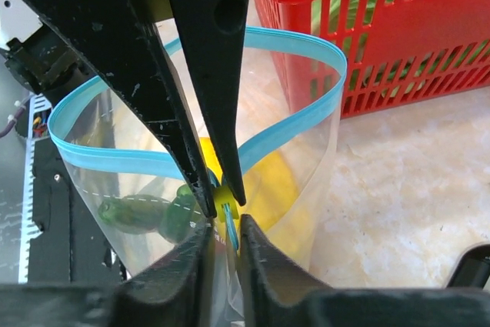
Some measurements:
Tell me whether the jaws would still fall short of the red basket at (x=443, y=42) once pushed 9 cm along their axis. Yes.
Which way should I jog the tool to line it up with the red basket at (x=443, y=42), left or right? Right, judging by the image.
